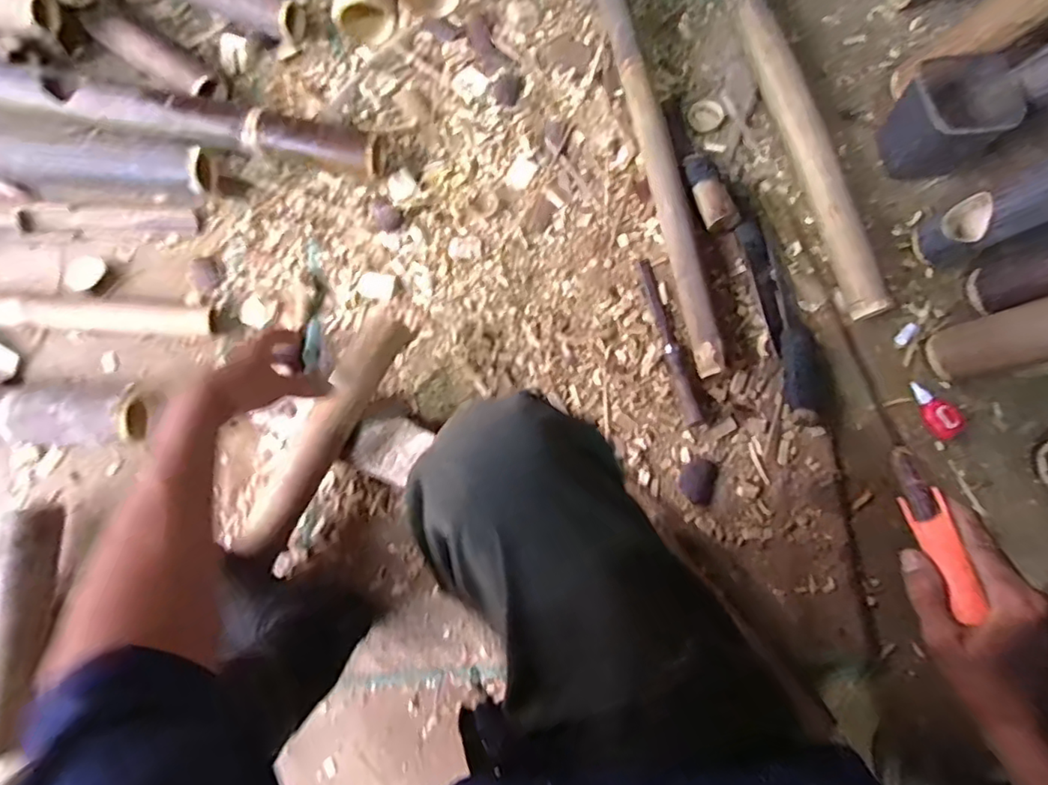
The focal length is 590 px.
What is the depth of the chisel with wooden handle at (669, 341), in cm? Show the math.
Edge pixels: (642, 258), (700, 425)
Physical span parallel to the image plane: about 23.3 cm
Span in pixels = sqrt((700 - 642)^2 + (425 - 258)^2) = 177 px
Distance from the camera = focal length * physical span / span in pixels = 590 * 23.3 / 177 = 77.7 cm
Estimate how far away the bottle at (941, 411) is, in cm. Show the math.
Edge pixels: (911, 382), (956, 436)
Physical span parallel to the image plane: about 9.2 cm
Span in pixels = sqrt((956 - 911)^2 + (436 - 382)^2) = 70 px
Distance from the camera = focal length * physical span / span in pixels = 590 * 9.2 / 70 = 77.5 cm
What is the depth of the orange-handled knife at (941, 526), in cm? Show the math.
Edge pixels: (895, 448), (982, 623)
Physical span parallel to the image plane: about 15.3 cm
Span in pixels = sqrt((982 - 895)^2 + (623 - 448)^2) = 195 px
Distance from the camera = focal length * physical span / span in pixels = 590 * 15.3 / 195 = 46.3 cm
